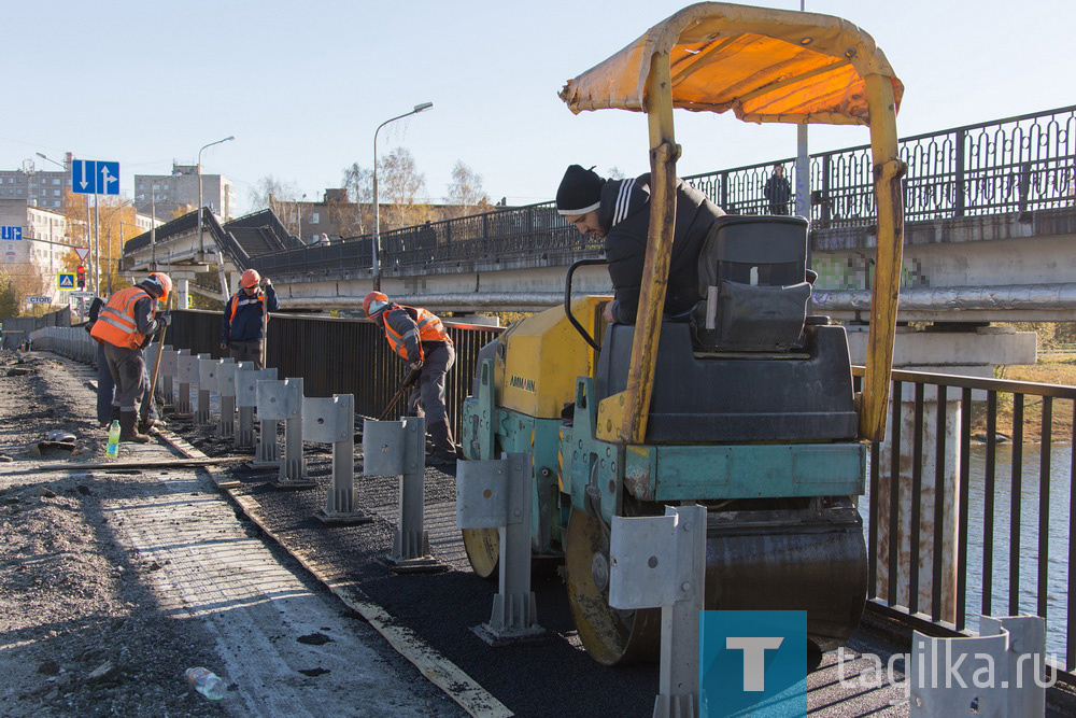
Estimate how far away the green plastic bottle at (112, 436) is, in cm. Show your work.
Edge pixels: (115, 419), (111, 458)
Actual span ~ 38.5 cm
Span in the image = sqrt((115 - 111)**2 + (458 - 419)**2) = 39 px
Focal length ~ 970 px
Distance = focal length * actual span / span in the image = 970 * 38.5 / 39 = 957.6 cm
